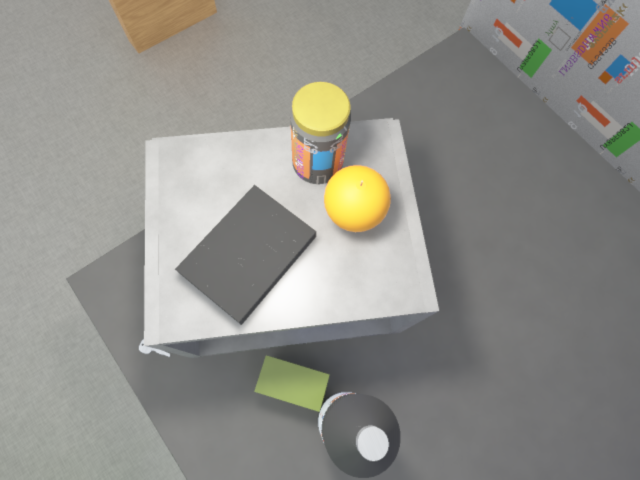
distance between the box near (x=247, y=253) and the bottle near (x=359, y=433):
9.6 in
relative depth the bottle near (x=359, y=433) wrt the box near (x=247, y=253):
-4.2 in
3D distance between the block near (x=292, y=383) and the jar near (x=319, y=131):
15.5 in
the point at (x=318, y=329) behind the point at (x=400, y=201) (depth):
6.0 in
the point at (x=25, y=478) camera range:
55.5 in
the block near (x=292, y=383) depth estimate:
26.2 in
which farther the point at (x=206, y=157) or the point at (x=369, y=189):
The point at (x=206, y=157)
